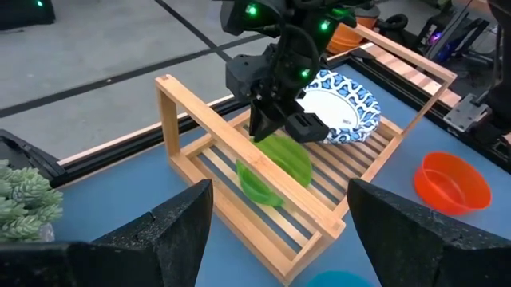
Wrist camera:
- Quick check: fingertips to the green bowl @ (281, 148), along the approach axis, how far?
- 314 millimeters
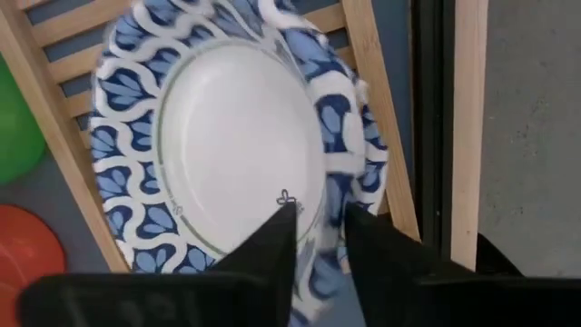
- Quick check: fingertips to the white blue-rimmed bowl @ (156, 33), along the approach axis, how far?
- 56 millimeters
